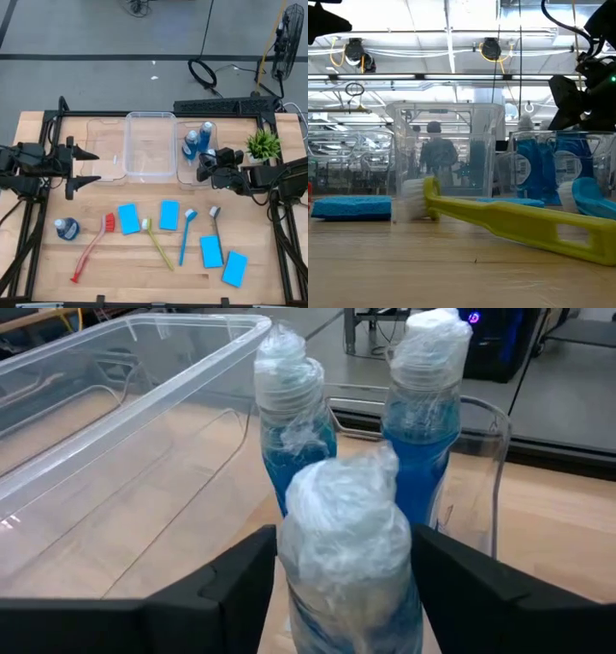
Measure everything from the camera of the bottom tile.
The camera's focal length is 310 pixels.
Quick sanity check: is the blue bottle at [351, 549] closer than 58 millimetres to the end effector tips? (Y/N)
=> Y.
